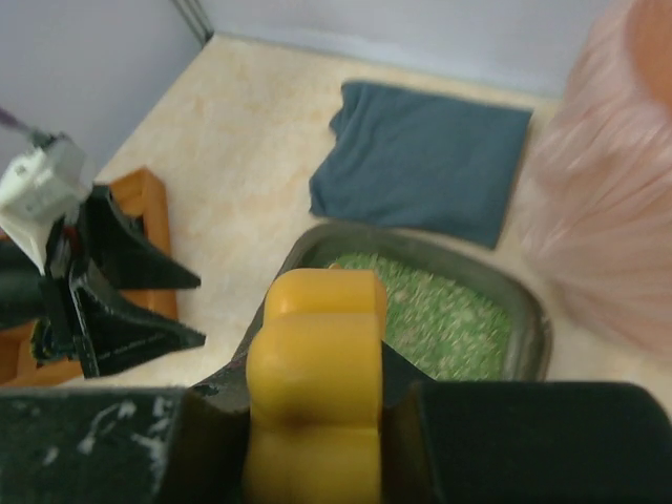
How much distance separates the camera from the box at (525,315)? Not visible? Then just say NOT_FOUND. 303 mm
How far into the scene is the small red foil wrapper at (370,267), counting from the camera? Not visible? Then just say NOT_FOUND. NOT_FOUND
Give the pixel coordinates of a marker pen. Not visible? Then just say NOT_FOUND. NOT_FOUND
